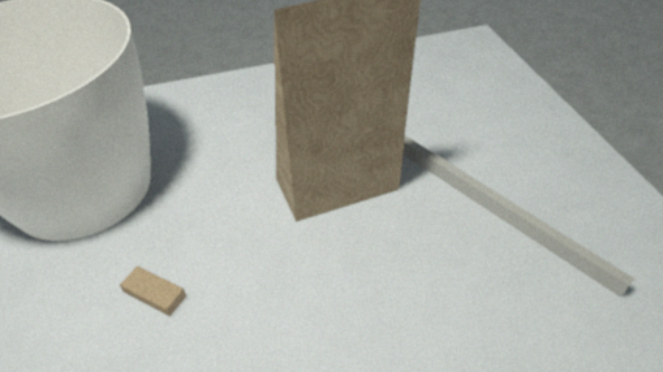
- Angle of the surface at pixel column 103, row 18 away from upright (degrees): 3 deg
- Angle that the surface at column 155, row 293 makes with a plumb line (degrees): 89 deg
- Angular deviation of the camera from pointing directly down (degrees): 44 deg
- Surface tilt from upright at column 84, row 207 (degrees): 13 deg
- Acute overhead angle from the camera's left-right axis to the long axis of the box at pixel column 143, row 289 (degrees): 27 deg
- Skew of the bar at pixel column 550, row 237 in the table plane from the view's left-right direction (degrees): 48 deg
